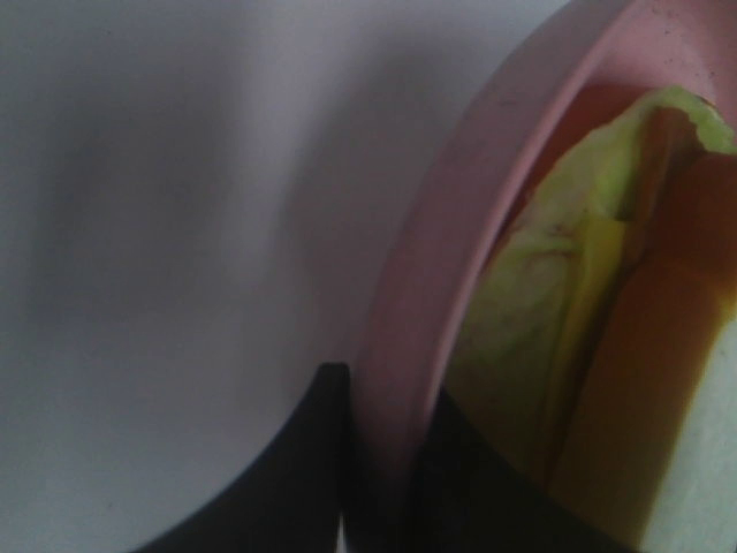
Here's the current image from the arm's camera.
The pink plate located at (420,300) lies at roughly 0.083 m from the camera.
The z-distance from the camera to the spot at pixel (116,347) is 0.155 m.
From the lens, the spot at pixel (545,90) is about 0.085 m away.
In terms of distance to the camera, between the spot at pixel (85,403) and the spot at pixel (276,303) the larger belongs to the spot at pixel (276,303).
